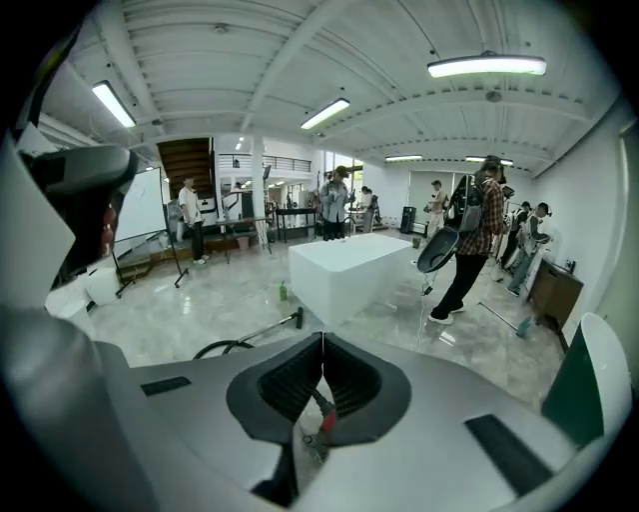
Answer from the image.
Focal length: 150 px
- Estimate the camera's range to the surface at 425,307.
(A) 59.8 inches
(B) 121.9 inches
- (A) 59.8 inches
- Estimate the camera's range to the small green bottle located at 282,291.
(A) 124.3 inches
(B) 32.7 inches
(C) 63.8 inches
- (C) 63.8 inches
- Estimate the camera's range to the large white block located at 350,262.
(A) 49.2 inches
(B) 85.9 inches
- (A) 49.2 inches
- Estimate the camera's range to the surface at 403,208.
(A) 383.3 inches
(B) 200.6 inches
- (B) 200.6 inches
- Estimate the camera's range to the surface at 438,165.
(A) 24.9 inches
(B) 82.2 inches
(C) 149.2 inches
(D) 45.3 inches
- (C) 149.2 inches
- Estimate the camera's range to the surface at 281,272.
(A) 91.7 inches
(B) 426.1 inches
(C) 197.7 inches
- (A) 91.7 inches
